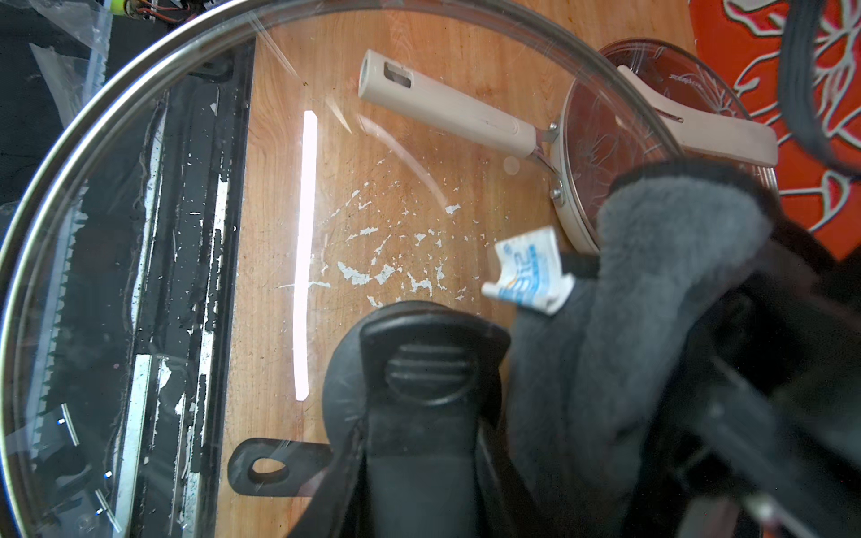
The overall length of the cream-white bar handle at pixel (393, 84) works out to 17.3 cm.
